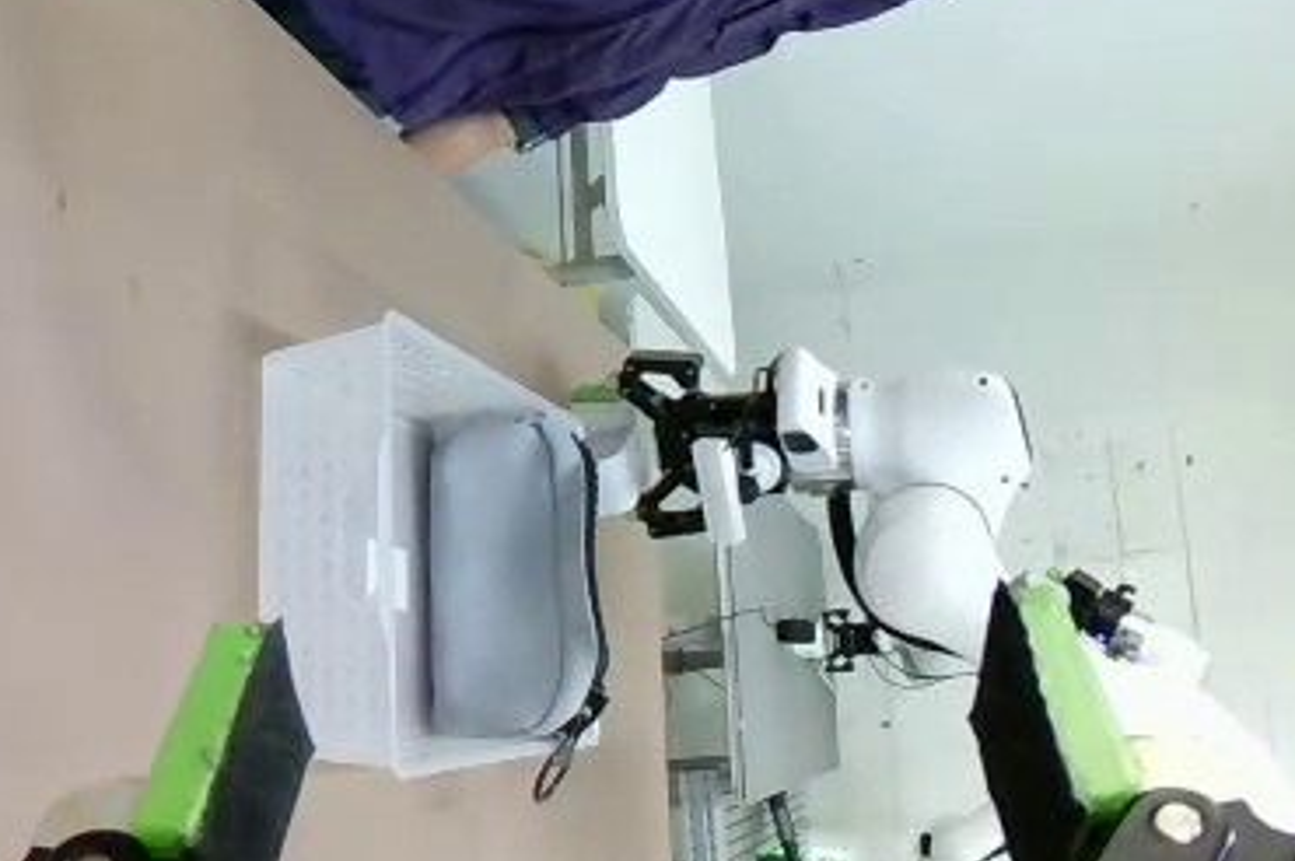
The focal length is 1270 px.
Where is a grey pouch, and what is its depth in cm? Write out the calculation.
Location: (516, 617)
Edge pixels: (507, 417), (521, 736)
Apparent size = sqrt((521 - 507)^2 + (736 - 417)^2) = 319 px
Physical size ≈ 18.6 cm
Depth = focal length * physical size / apparent size = 1270 * 18.6 / 319 = 74.1 cm
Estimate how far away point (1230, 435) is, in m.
3.174
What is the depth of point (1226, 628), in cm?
299.5
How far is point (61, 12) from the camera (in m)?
0.494
